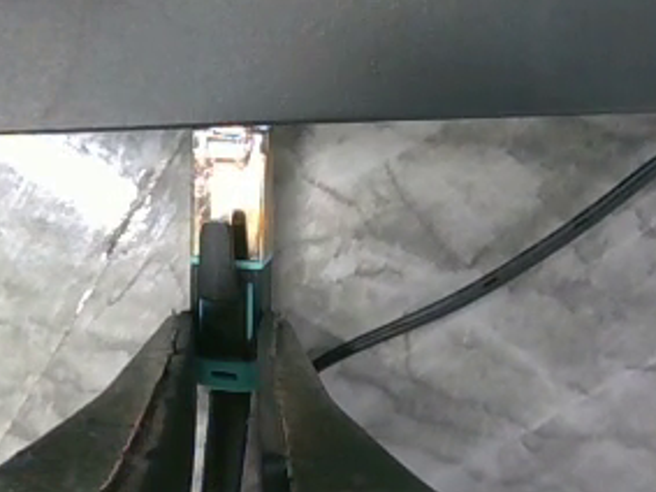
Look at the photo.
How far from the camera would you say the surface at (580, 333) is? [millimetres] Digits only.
152
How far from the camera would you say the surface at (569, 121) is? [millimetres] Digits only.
144
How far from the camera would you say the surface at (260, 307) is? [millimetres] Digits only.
147
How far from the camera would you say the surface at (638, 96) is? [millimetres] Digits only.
118
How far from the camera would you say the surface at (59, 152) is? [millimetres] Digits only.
149
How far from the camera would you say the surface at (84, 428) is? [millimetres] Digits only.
95
